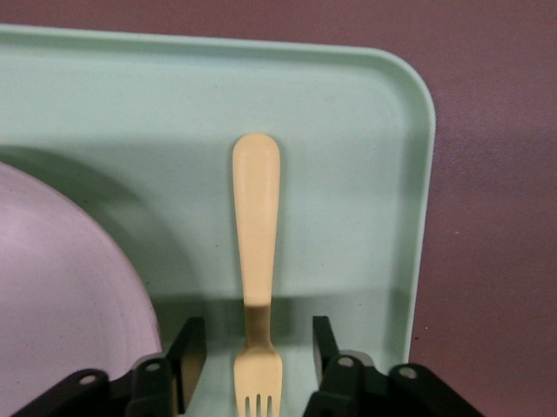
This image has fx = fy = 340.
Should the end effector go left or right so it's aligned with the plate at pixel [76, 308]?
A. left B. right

A

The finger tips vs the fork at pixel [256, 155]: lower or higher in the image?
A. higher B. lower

B

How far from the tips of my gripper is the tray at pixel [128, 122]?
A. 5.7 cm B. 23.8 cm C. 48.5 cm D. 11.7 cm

D

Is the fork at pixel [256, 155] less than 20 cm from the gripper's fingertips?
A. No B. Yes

B

